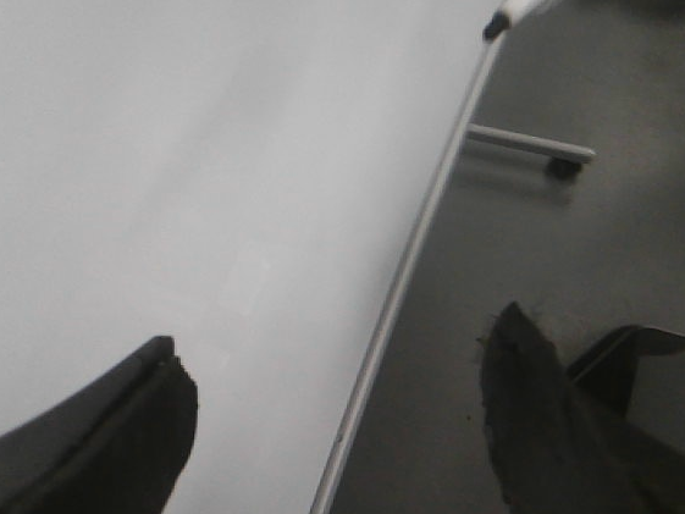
checking depth order, point (459,89) or point (576,309) nearer the camera?
Point (459,89) is nearer.

checking depth order, point (247,66) or point (545,488) nearer the camera?
Point (545,488) is nearer.

checking depth order, point (434,337) or point (458,22) nearer the camera?
Point (458,22) is nearer.

Checking: how far is point (299,200) from my camera right now? (in centimetres)
Close to 40.2 cm.

